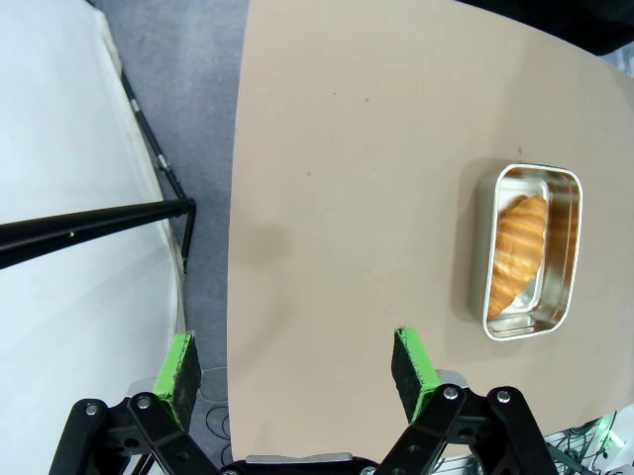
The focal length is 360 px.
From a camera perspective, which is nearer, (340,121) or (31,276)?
(340,121)

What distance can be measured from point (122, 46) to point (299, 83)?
1.123m

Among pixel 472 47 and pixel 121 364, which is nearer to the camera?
pixel 472 47

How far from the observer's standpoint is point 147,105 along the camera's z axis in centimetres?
108.1

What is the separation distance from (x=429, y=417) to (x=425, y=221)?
298 millimetres

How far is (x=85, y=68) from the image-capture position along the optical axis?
85.6cm

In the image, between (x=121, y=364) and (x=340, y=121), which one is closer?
(x=340, y=121)

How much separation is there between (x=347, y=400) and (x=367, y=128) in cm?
30.9

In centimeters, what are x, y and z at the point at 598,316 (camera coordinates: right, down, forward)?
(42.2, 11.0, 41.3)

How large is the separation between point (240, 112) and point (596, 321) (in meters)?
0.559

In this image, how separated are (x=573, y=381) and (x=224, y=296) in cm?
106.6

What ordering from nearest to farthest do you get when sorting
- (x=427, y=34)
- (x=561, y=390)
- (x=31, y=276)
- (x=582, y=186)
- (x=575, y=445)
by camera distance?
(x=427, y=34)
(x=582, y=186)
(x=561, y=390)
(x=31, y=276)
(x=575, y=445)

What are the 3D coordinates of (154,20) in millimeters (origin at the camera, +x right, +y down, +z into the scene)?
(-585, -799, 1026)

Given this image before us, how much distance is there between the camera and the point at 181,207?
904 mm

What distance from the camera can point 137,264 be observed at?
915mm

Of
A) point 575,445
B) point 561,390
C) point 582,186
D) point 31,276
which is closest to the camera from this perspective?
point 582,186

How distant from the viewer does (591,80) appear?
35.2cm

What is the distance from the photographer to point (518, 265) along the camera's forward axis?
1.162 ft

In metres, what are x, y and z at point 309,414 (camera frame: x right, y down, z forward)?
(-0.009, 0.207, 0.401)

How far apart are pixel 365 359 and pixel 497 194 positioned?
23.3cm

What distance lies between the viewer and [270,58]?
1.076 ft

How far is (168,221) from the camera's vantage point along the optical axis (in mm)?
1105

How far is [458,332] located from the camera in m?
0.397
